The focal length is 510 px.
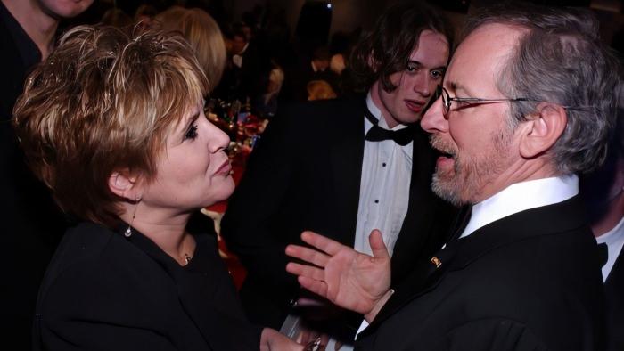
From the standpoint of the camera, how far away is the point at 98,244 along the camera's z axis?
1348mm

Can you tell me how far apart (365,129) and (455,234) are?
2.61 ft

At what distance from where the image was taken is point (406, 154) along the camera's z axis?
2.39 metres

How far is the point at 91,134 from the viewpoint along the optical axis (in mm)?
1307

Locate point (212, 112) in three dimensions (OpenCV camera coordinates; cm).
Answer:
(-90, -57, 459)

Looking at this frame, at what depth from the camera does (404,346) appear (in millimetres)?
1330

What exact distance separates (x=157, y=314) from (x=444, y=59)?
1.72 meters

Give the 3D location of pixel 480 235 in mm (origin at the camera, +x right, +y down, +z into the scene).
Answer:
(456, 162, 1366)

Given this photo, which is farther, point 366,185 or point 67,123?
point 366,185

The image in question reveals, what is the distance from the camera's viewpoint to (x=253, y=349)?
169 cm

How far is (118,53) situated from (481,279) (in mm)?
1108

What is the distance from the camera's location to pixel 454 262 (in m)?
1.37

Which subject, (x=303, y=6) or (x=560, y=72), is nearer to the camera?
(x=560, y=72)

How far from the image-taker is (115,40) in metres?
1.39

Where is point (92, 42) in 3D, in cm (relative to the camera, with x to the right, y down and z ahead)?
(-59, -36, 137)

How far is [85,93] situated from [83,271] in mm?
451

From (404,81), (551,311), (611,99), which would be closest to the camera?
(551,311)

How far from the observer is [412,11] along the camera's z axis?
2.43m

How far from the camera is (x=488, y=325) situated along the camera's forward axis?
3.88 feet

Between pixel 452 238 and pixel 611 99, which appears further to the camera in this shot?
pixel 452 238

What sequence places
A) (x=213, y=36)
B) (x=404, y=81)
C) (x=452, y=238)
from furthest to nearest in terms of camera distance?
(x=213, y=36)
(x=404, y=81)
(x=452, y=238)

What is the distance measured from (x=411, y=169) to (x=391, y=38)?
622 millimetres

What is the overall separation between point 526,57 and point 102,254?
126cm
